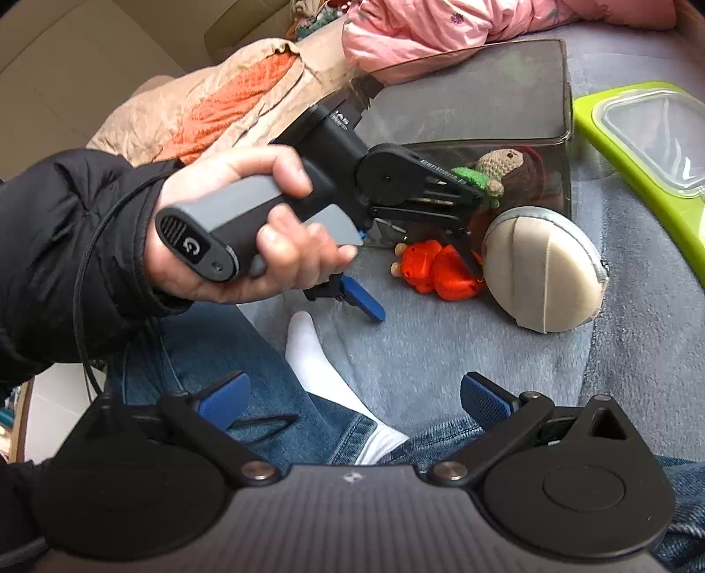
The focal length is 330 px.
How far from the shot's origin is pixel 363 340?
32.7cm

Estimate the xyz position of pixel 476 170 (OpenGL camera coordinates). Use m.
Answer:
(0.085, 0.088, -0.199)

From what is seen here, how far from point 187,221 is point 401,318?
229 millimetres

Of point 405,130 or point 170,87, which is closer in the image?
point 405,130

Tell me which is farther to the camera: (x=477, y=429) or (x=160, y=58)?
(x=160, y=58)

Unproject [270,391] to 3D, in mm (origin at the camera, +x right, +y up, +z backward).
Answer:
(-72, -80, -268)

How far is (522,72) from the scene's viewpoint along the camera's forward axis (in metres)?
0.42

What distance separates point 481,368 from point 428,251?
11.9 centimetres

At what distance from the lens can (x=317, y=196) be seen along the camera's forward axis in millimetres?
185

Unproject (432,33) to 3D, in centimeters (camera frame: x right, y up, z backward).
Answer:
(16.0, 53.5, -47.6)

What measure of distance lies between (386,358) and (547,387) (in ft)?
0.49

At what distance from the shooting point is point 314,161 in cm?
18.4

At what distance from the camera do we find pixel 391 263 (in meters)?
0.36

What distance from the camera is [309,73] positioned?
881 mm

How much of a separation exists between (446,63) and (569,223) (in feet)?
1.93

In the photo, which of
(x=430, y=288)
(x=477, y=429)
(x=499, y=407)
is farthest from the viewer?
(x=430, y=288)

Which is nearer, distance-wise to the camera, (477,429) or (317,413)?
(477,429)

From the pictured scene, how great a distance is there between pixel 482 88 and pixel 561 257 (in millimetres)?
462

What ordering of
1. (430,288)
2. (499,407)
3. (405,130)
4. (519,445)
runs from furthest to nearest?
1. (405,130)
2. (430,288)
3. (499,407)
4. (519,445)

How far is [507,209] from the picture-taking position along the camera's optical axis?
0.21 m

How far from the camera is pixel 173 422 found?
0.07 meters

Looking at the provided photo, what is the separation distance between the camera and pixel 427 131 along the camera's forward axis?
45.5 centimetres

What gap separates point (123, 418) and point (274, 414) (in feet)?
0.65
